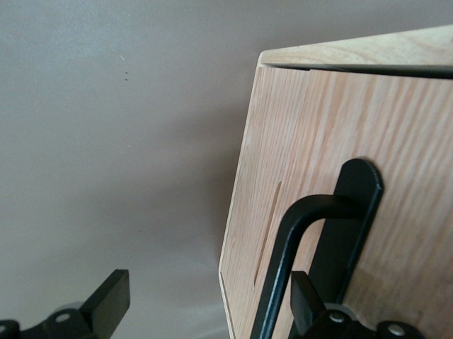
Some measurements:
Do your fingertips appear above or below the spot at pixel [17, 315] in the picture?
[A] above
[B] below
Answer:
A
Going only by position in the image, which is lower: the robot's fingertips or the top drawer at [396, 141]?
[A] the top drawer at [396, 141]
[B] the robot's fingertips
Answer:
B
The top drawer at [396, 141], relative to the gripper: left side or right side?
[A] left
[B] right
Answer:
B
